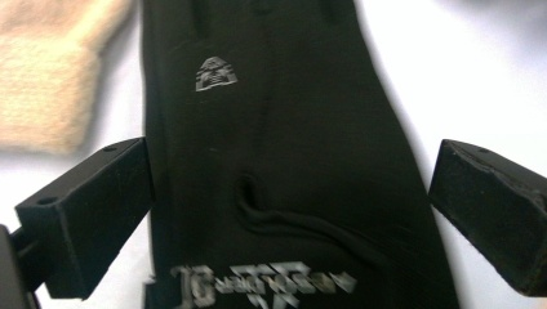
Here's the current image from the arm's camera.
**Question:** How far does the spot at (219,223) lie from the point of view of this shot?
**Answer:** I'd estimate 0.095m.

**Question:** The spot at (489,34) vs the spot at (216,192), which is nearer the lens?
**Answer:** The spot at (216,192) is the nearer one.

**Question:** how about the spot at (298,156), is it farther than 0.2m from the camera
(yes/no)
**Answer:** No

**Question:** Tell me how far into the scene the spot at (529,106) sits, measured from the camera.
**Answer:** It's about 0.143m away.

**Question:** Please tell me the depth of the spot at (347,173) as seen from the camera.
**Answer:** About 0.091m from the camera.

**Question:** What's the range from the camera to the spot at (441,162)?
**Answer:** 0.076m or so.

